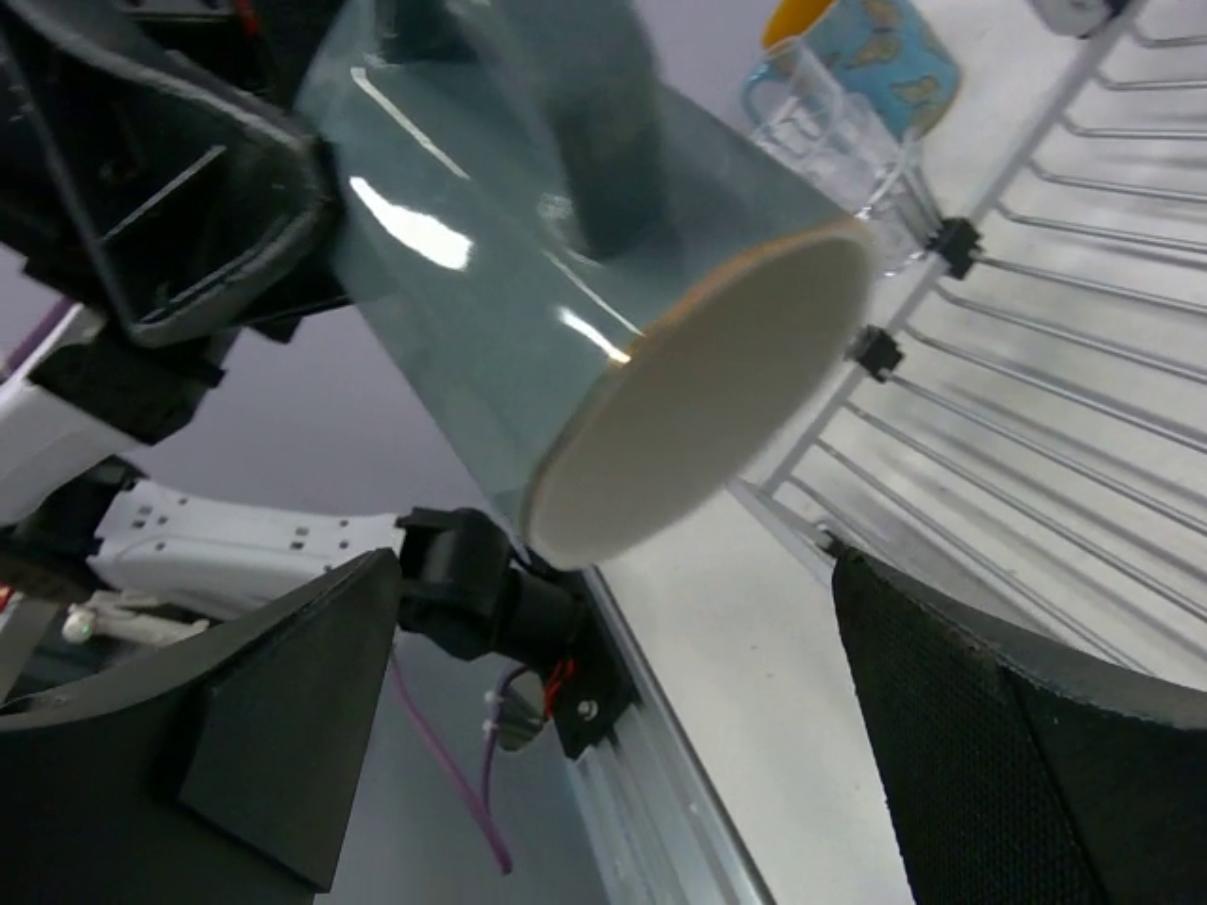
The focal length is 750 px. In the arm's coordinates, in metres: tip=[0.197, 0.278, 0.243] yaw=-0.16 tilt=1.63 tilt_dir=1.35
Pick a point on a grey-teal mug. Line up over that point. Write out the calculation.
Grey-teal mug: pixel (606, 291)
Spot straight below the gripper: (1126, 816)
Gap right in the picture ≈ 0.051 m (measured parallel to the ground, though from here the point appears left of the landing spot)
Gap up in the picture ≈ -0.009 m (measured parallel to the ground, though from here the point appears above the landing spot)
Picture right, in the arm's axes = (cos(yaw), sin(yaw)) = (cos(-0.16), sin(-0.16)) = (0.987, -0.159)
Picture up, in the arm's axes = (-sin(yaw), cos(yaw)) = (0.159, 0.987)
Move = gap right × picture right + gap up × picture up = 0.051 × (0.987, -0.159) + (-0.009) × (0.159, 0.987) = (0.049, -0.017) m
Target = tip + move = (0.197, 0.278) + (0.049, -0.017) = (0.246, 0.261) m
Length of the move = √(0.049² + (-0.017)²) = 0.052 m
Lined up already (within 0.02 m)? 0.052 ≥ 0.02, so no
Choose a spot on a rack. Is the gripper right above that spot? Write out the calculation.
Rack: pixel (1021, 462)
Spot straight below the gripper: (1126, 816)
Gap right in the picture ≈ 0.025 m (measured parallel to the ground, though from here the point appears left of the landing spot)
Gap up in the picture ≈ 0.152 m
Picture right, in the arm's axes = (cos(yaw), sin(yaw)) = (cos(-0.16), sin(-0.16)) = (0.987, -0.159)
Picture up, in the arm's axes = (-sin(yaw), cos(yaw)) = (0.159, 0.987)
Move = gap right × picture right + gap up × picture up = 0.025 × (0.987, -0.159) + 0.152 × (0.159, 0.987) = (0.049, 0.146) m
Target = tip + move = (0.197, 0.278) + (0.049, 0.146) = (0.246, 0.424) m
Length of the move = √(0.049² + 0.146²) = 0.154 m
Lined up (within 0.02 m)? 0.154 ≥ 0.02, so no
